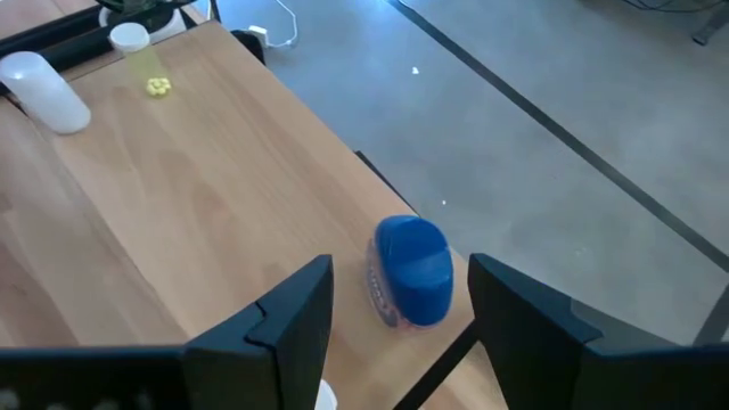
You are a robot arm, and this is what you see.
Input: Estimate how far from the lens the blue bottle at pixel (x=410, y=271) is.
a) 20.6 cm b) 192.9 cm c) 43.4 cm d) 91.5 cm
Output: a)
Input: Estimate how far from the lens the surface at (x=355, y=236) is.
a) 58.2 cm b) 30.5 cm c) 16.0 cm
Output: b)
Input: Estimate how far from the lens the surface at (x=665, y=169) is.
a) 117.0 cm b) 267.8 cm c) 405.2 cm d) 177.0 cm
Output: d)
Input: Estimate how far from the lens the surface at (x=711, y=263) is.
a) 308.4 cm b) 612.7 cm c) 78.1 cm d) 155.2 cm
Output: d)
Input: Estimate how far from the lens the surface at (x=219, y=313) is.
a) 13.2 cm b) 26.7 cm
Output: b)
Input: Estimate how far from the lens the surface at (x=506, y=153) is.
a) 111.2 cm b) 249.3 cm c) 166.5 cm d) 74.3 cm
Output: c)
